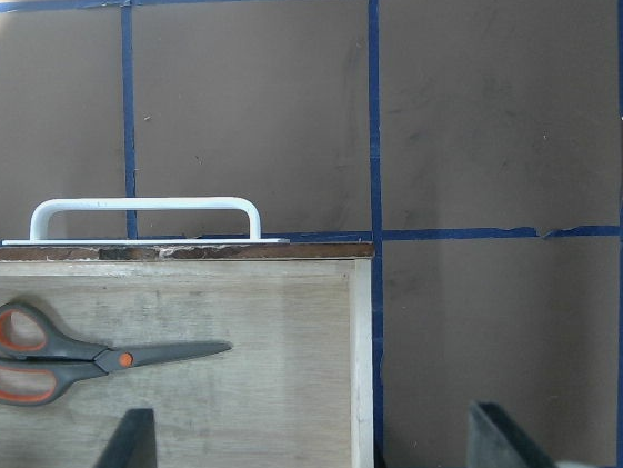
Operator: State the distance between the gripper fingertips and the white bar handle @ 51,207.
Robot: My estimate: 10.8 inches.
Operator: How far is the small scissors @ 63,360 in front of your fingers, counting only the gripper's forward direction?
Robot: Roughly 8.8 inches.
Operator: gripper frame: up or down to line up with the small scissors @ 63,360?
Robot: To aim directly at the small scissors @ 63,360, the end effector must shift, in its own frame, down.
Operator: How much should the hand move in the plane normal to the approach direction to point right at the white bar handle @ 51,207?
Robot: The gripper should go 6.7 inches left and 2.0 inches up.
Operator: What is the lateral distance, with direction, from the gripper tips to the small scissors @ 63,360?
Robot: It's 6.7 inches left.
